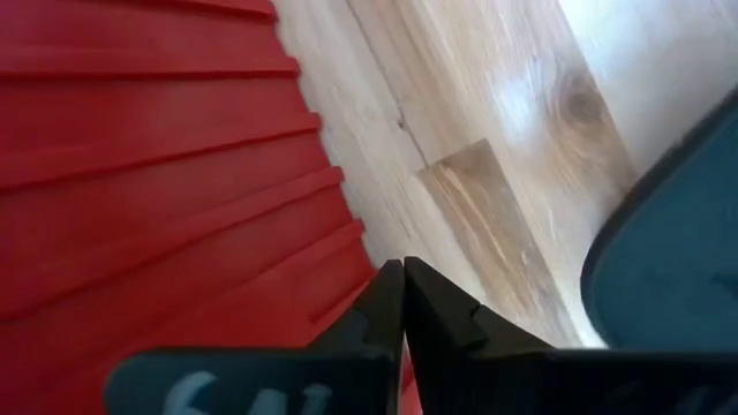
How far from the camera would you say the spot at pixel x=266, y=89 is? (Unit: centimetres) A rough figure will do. 18 cm
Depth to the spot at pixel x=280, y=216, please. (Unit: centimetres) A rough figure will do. 16 cm
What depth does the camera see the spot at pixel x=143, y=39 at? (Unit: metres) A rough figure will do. 0.13 m
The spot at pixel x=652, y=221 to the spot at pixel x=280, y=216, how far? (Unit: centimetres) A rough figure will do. 14 cm
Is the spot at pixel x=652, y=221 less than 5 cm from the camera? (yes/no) no
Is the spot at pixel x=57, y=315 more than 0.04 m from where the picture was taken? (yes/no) yes
